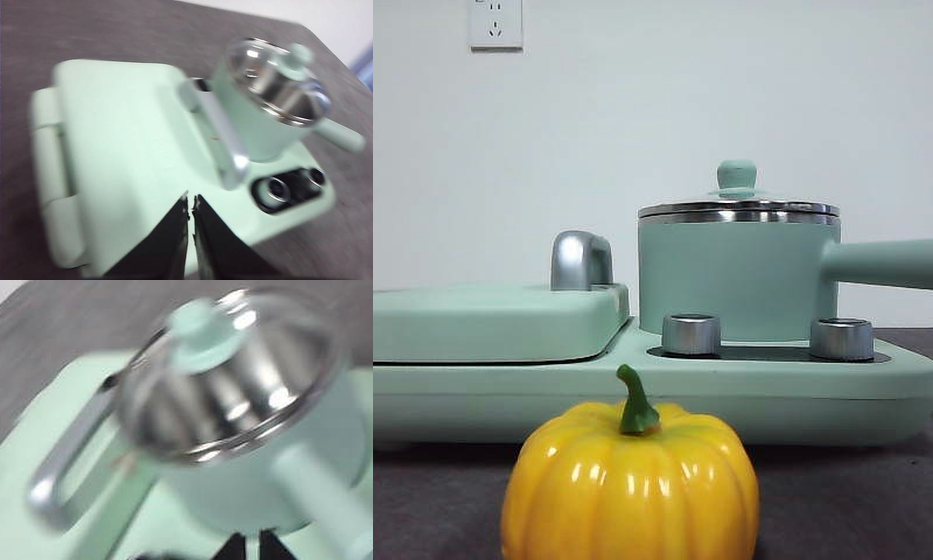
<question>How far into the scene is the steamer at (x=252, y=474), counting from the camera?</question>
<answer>It's about 0.318 m away.</answer>
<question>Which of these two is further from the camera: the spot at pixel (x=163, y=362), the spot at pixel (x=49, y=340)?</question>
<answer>Probably the spot at pixel (x=49, y=340).</answer>
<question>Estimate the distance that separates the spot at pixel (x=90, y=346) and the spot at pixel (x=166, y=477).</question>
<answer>0.481 m</answer>
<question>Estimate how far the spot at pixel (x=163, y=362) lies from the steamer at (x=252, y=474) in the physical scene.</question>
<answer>Roughly 0.120 m in a straight line.</answer>
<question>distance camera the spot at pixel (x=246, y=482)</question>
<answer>I'd say 0.322 m.</answer>
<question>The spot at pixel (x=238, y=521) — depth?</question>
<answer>The camera is 0.354 m from the spot at pixel (x=238, y=521).</answer>
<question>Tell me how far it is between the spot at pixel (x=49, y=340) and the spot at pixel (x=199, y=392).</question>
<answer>Estimated: 0.542 m.</answer>
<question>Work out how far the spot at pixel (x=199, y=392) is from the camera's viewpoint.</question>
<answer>Approximately 0.380 m.</answer>
